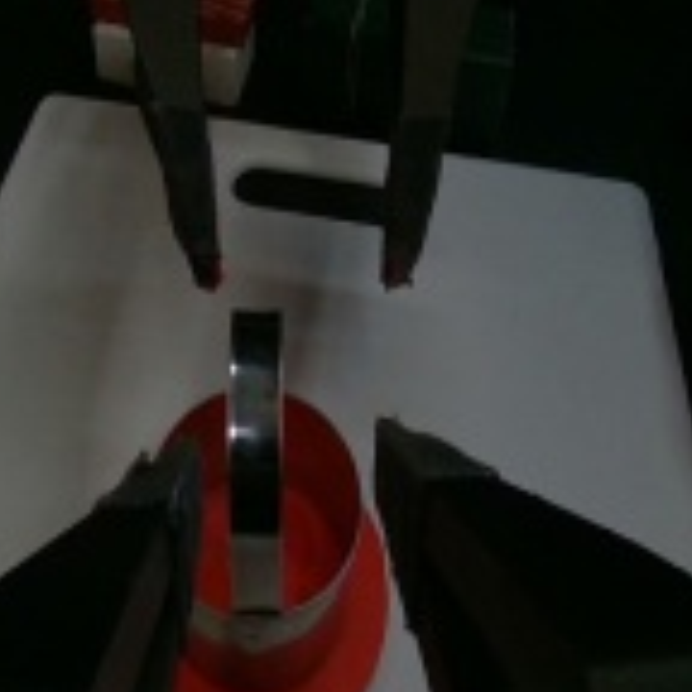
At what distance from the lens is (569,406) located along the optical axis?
29.5cm

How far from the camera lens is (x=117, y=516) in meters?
0.104

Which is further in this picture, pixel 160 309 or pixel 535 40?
pixel 535 40

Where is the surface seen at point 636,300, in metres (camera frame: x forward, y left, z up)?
(0.329, -0.119, 0.014)

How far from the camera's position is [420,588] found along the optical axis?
0.125 metres

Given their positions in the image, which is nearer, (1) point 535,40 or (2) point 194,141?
(2) point 194,141

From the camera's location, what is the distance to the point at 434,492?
11.4cm

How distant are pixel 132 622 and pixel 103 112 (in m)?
0.310

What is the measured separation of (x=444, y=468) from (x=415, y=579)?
1.6 cm

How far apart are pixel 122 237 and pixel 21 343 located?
5.8 cm

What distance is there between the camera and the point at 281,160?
354 millimetres

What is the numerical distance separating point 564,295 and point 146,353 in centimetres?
17.3

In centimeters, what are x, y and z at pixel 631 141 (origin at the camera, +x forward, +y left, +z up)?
(39.3, -14.0, 7.5)

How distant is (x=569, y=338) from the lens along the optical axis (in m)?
0.313

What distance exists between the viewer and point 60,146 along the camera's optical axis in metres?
0.341

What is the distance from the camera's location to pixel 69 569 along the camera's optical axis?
9.0 cm

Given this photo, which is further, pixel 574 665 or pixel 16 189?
pixel 16 189
